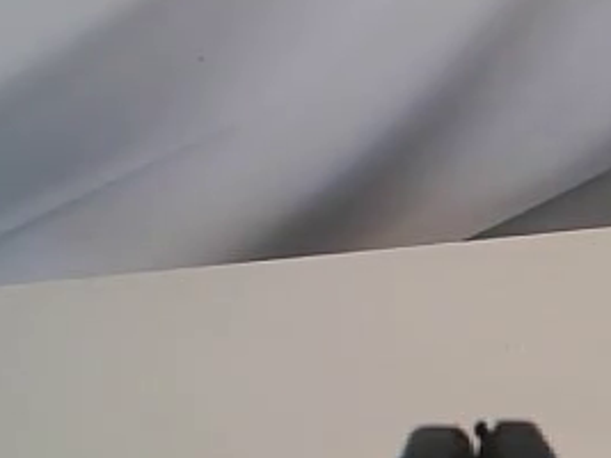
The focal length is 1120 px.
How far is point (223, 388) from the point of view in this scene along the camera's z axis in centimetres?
60.7

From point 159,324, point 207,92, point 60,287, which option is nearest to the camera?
point 159,324

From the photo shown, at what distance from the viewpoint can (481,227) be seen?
95.2 centimetres

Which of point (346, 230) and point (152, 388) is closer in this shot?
point (152, 388)

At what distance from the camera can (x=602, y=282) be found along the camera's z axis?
0.64 meters

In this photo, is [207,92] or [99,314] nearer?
[99,314]

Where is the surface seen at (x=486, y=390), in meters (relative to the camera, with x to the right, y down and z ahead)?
(0.090, 0.081, 0.554)

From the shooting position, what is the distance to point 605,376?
0.54m

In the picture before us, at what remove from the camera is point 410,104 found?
88.4 cm

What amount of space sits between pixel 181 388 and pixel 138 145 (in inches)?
12.66

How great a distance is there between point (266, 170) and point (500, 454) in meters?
0.81

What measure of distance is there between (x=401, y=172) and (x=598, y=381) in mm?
408

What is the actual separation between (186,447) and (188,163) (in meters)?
0.38

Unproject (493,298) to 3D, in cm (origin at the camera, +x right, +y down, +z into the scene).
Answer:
(10.9, 4.1, 64.7)

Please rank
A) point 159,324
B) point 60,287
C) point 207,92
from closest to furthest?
1. point 159,324
2. point 60,287
3. point 207,92

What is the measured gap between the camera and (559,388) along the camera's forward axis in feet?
1.78

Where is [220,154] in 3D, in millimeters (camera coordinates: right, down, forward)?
(-65, -58, 900)

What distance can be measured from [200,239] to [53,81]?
16.6 centimetres

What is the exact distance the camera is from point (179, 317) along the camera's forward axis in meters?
0.70

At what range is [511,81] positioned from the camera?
0.89 meters

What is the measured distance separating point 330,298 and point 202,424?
0.14 meters

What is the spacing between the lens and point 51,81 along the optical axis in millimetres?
865
